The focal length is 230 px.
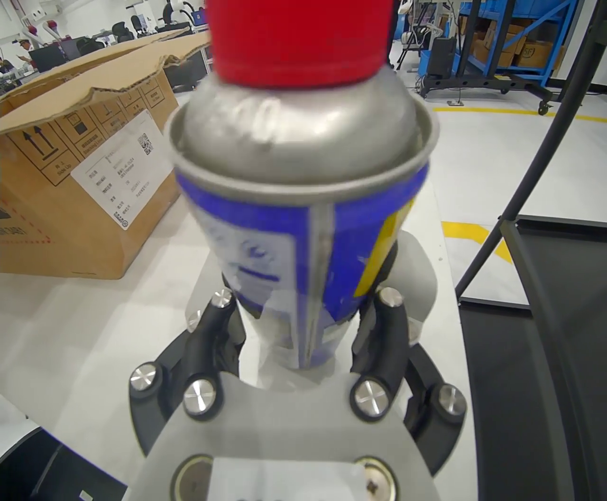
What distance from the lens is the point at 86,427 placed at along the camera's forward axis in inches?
5.98

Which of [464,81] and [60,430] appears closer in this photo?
[60,430]

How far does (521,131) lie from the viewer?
1466mm

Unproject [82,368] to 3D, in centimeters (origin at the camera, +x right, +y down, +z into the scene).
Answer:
(-17.8, 10.5, 18.1)

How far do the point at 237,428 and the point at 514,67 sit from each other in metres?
3.330

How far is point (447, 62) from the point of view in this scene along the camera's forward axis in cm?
179.0

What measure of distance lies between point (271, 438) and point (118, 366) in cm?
19.3

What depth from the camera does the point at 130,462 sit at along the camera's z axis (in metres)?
0.137

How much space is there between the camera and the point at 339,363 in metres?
0.161

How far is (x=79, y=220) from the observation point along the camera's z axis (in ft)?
0.632

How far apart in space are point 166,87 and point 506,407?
0.990 metres

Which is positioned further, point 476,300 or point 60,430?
point 476,300

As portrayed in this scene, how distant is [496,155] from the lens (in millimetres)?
1319

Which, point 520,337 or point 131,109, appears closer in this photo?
point 131,109

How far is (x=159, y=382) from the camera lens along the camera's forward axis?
69 millimetres

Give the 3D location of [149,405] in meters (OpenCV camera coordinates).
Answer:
(-0.042, 0.047, 0.064)

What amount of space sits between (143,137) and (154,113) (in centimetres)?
3.9
